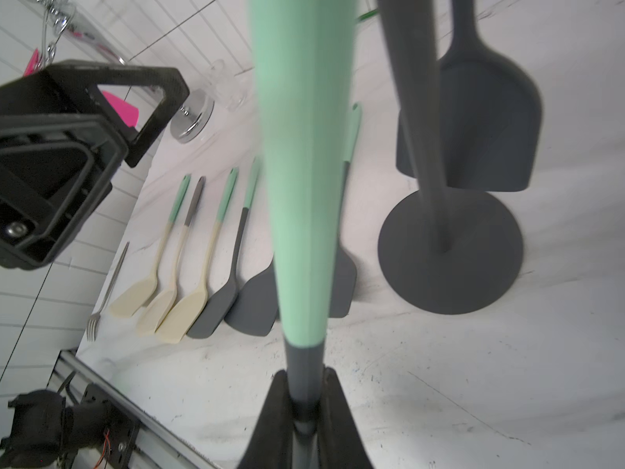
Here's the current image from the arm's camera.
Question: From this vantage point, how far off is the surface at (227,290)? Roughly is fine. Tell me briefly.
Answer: Measured from the camera, the surface at (227,290) is 41 cm away.

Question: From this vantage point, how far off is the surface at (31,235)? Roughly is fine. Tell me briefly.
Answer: Measured from the camera, the surface at (31,235) is 13 cm away.

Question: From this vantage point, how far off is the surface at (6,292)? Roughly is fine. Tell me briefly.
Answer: Measured from the camera, the surface at (6,292) is 56 cm away.

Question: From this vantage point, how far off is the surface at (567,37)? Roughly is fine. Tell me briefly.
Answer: Measured from the camera, the surface at (567,37) is 31 cm away.

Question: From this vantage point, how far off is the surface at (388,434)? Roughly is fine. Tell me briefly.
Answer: Measured from the camera, the surface at (388,434) is 26 cm away.

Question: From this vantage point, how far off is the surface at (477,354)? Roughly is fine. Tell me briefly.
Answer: Measured from the camera, the surface at (477,354) is 25 cm away.

